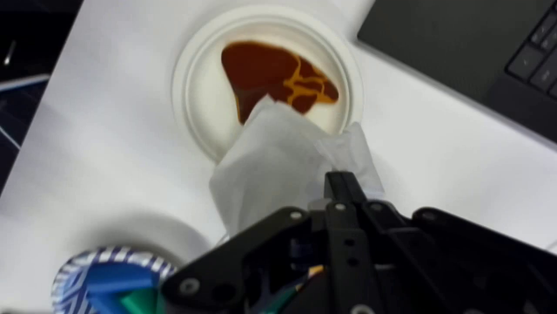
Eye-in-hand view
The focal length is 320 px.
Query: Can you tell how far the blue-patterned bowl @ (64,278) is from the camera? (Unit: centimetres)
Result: Close to 29.5 cm.
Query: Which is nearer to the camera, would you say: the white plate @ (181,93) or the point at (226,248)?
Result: The point at (226,248) is nearer the lens.
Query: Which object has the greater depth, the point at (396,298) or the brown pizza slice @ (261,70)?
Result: It's the brown pizza slice @ (261,70).
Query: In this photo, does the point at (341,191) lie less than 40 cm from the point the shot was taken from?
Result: Yes.
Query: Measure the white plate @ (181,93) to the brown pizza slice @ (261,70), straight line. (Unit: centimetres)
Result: Somewhere around 7.0 cm.
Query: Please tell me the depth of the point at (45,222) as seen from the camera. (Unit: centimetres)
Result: The point at (45,222) sits about 32.4 cm away.
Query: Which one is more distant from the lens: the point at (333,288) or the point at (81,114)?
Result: I think the point at (81,114).
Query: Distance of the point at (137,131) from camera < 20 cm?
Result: No.
